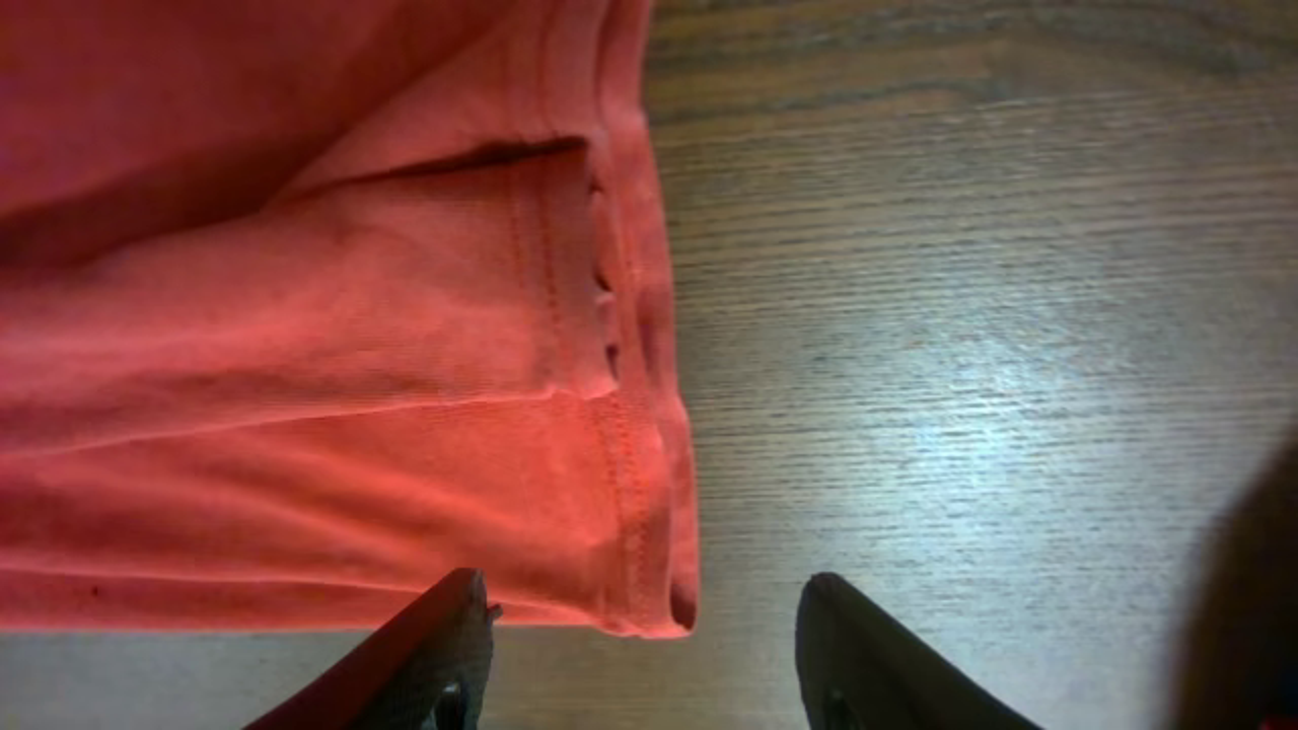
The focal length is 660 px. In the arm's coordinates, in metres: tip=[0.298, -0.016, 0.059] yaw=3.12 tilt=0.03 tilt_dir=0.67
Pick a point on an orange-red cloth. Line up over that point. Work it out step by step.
Orange-red cloth: at (339, 402)
Spot straight below the gripper: (651, 398)
Offset right in the image ≈ -0.072 m
Offset up in the image ≈ -0.002 m
Image right, in the arm's axes = (cos(yaw), sin(yaw)) = (cos(3.12), sin(3.12)) = (-1.000, 0.022)
Image up, in the arm's axes = (-sin(yaw), cos(yaw)) = (-0.022, -1.000)
Move = offset right × image right + offset up × image up = -0.072 × (-1.000, 0.022) + (-0.002) × (-0.022, -1.000) = (0.072, 0.000) m
Goal = tip + move = (0.298, -0.016) + (0.072, 0.000) = (0.370, -0.016) m
Length of the move = √(0.072² + 0.000²) = 0.072 m
Lined up to begin with (within 0.02 m)? 0.072 ≥ 0.02, so no
